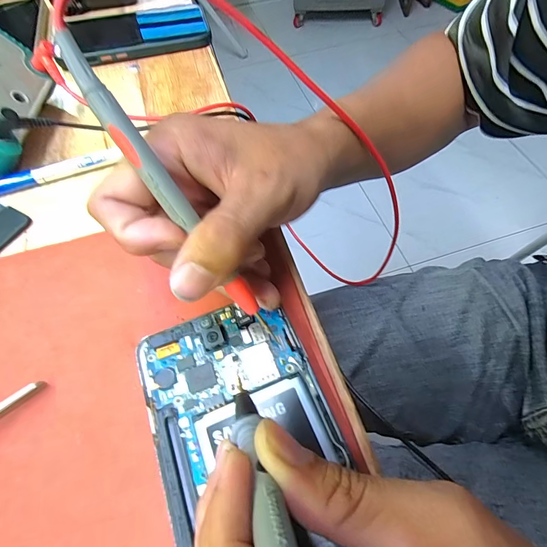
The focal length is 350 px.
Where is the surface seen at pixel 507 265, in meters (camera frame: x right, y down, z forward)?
(0.250, -0.008, 0.374)

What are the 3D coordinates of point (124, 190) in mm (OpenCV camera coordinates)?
(-62, -34, 146)

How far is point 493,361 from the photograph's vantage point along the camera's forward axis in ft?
1.05

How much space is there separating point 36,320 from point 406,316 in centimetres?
28.8

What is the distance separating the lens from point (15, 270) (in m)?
0.21

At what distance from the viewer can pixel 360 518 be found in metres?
0.10

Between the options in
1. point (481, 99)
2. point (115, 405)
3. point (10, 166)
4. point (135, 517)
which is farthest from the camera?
point (481, 99)

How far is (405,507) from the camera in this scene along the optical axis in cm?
9.8

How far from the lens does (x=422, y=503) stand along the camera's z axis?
98 mm

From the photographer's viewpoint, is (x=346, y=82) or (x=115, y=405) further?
(x=346, y=82)

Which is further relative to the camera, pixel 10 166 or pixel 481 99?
pixel 481 99

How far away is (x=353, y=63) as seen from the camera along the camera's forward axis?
1841 mm

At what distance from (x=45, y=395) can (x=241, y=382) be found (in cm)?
9.7

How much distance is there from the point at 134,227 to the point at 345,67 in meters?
2.05

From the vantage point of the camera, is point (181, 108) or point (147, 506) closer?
point (147, 506)

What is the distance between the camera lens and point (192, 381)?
0.545 ft

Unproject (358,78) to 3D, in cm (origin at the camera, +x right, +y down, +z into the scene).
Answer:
(46.8, -107.1, 191.8)

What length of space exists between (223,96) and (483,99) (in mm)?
214

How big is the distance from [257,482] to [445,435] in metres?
0.31

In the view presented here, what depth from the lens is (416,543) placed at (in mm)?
93

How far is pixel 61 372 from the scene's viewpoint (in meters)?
0.18

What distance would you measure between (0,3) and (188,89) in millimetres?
300

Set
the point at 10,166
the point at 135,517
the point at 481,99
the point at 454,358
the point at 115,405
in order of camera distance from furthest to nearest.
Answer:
the point at 454,358 > the point at 481,99 > the point at 10,166 > the point at 115,405 > the point at 135,517
